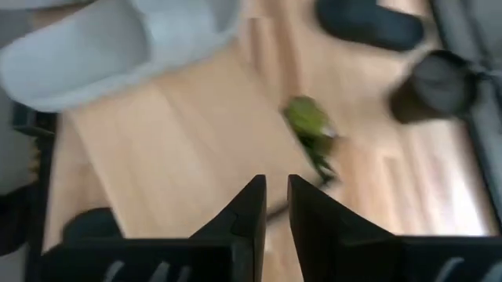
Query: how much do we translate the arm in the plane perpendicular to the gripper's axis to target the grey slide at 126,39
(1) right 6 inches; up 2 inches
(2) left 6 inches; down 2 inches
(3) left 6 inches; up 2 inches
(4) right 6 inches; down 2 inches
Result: (3) left 6 inches; up 2 inches
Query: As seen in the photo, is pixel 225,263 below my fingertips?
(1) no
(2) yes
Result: (2) yes
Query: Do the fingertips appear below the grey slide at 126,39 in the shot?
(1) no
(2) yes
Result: (2) yes
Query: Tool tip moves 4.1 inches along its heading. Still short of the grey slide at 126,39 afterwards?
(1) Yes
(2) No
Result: (1) Yes
